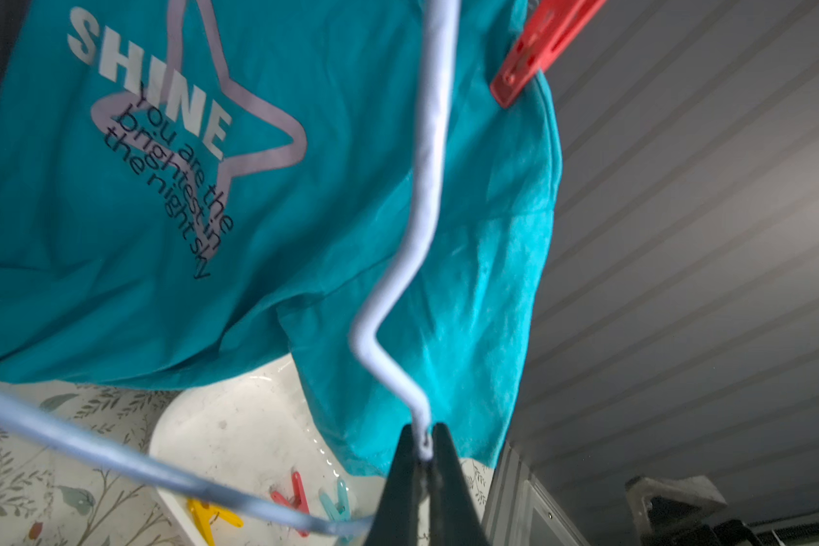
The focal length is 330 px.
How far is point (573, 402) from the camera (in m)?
0.570
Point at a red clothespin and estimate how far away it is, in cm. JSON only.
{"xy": [573, 2], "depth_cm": 11.4}
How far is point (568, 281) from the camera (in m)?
0.520
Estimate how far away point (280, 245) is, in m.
0.225
